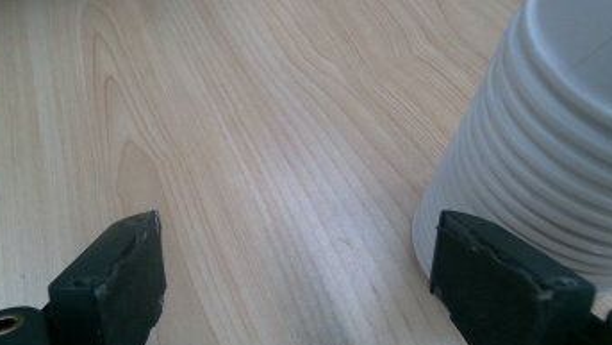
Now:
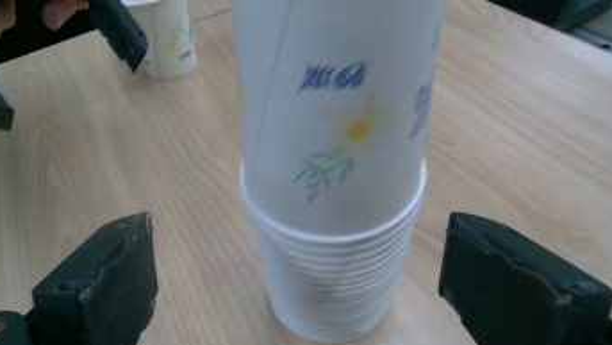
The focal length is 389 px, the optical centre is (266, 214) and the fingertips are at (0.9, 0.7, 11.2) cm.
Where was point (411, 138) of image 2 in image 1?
out of view
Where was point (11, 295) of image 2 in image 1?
[56, 208]
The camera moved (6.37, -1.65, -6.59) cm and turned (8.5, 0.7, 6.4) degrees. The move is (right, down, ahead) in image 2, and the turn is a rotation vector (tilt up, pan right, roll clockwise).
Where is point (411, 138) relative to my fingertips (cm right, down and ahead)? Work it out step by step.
Same point in image 1: out of view, so can't triangulate
Depth by eye ≈ 12.1 cm
Right of the camera = (x − centre x) × depth ÷ focal length = (411 − 266) × 12.1 ÷ 389 = 4.5 cm
Down from the camera = (y − centre y) × depth ÷ focal length = (138 − 214) × 12.1 ÷ 389 = -2.4 cm
Offset = (right, down, depth) − fingertips = (4.5, -2.4, 12.1) − (0.9, 0.7, 11.2) = (3.6, -3.1, 0.9) cm
Between the fingers? no
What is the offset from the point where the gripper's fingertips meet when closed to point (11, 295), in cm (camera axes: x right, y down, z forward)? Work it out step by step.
Same point in image 1: (56, 208)
Lens distortion: small
Corrected for the turn = (56, 208) rotated by (-8.5, -0.7, -6.4) degrees = (51, 290)
Shift in x = 51 − 11 = 40 px
Pixels from centre = 51 − 266 = -215 px
Depth = (focal length × move right − pixels from centre × move ahead) ÷ shift = (389 × 6.37 − (-215) × (-6.59)) ÷ 40 = (2477.93 − 1416.85) ÷ 40 = 1061.08 ÷ 40 = 26.5 cm
Right of the camera ≈ -17.6 cm
Down from the camera ≈ 5.6 cm
Offset = (right, down, depth) − fingertips = (-17.6, 5.6, 26.5) − (0.9, 0.7, 11.2) = (-18.5, 4.9, 15.3) cm
Between the fingers? no
